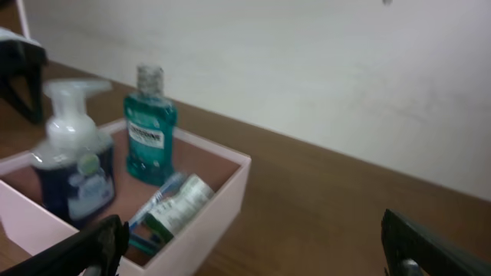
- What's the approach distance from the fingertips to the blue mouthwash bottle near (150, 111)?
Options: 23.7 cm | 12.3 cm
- 23.7 cm
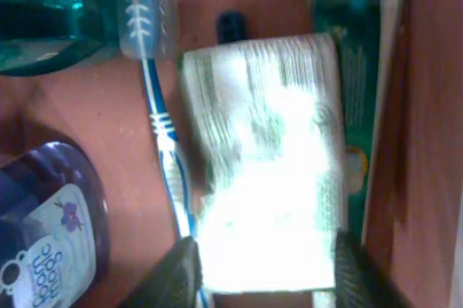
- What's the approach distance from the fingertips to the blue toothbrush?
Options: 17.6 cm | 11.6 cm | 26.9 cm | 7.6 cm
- 7.6 cm
